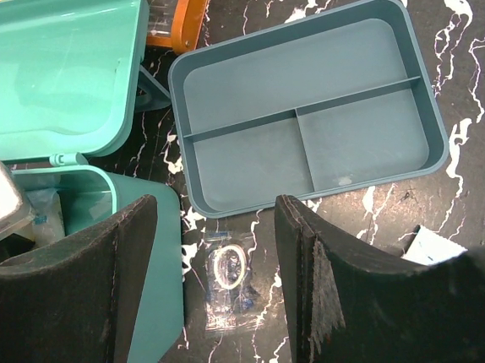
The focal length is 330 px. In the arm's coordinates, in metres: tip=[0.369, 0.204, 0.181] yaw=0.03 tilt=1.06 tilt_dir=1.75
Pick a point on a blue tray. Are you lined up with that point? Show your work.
Blue tray: at (315, 105)
Going straight down, the gripper lands at: (260, 209)
Error right in the image ~ 0.049 m
Error up in the image ~ 0.090 m
Image right, in the arm's axes = (cos(yaw), sin(yaw)) = (cos(0.03), sin(0.03)) = (1.000, 0.030)
Image up, in the arm's axes = (-sin(yaw), cos(yaw)) = (-0.030, 1.000)
Move = error right * image right + error up * image up = 0.049 * (1.000, 0.030) + 0.090 * (-0.030, 1.000) = (0.046, 0.091) m
Goal = tip + move = (0.369, 0.204) + (0.046, 0.091) = (0.415, 0.295) m
Distance to move = sqrt(0.046**2 + 0.091**2) = 0.102 m
Lined up (within 0.02 m)? 0.102 >= 0.02, so no
